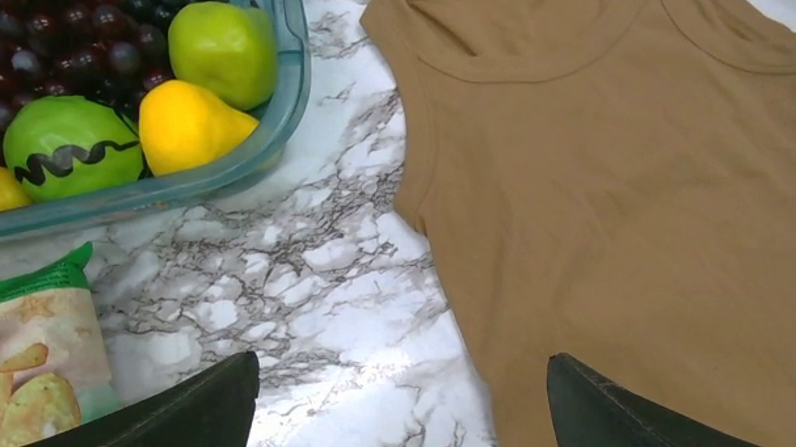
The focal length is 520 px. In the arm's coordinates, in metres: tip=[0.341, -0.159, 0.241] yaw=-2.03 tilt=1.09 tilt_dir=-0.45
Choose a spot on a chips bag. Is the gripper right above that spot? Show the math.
Chips bag: at (57, 387)
Going straight down, the gripper lands at: (419, 395)
Error right in the image ≈ -0.203 m
Error up in the image ≈ 0.001 m
Image right, in the arm's axes = (cos(yaw), sin(yaw)) = (cos(-2.03), sin(-2.03)) = (-0.443, -0.896)
Image up, in the arm's axes = (-sin(yaw), cos(yaw)) = (0.896, -0.443)
Move = error right × image right + error up × image up = -0.203 × (-0.443, -0.896) + 0.001 × (0.896, -0.443) = (0.091, 0.181) m
New position = tip + move = (0.341, -0.159) + (0.091, 0.181) = (0.432, 0.022) m
Length of the move = √(0.091² + 0.181²) = 0.203 m
Lined up (within 0.02 m)? 0.203 ≥ 0.02, so no
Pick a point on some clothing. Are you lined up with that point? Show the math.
Clothing: at (619, 189)
Going straight down, the gripper lands at: (419, 395)
Error right in the image ≈ 0.150 m
Error up in the image ≈ 0.149 m
Image right, in the arm's axes = (cos(yaw), sin(yaw)) = (cos(-2.03), sin(-2.03)) = (-0.443, -0.896)
Image up, in the arm's axes = (-sin(yaw), cos(yaw)) = (0.896, -0.443)
Move = error right × image right + error up × image up = 0.150 × (-0.443, -0.896) + 0.149 × (0.896, -0.443) = (0.067, -0.200) m
New position = tip + move = (0.341, -0.159) + (0.067, -0.200) = (0.408, -0.359) m
Length of the move = √(0.067² + (-0.200)²) = 0.211 m
Lined up (within 0.02 m)? 0.211 ≥ 0.02, so no
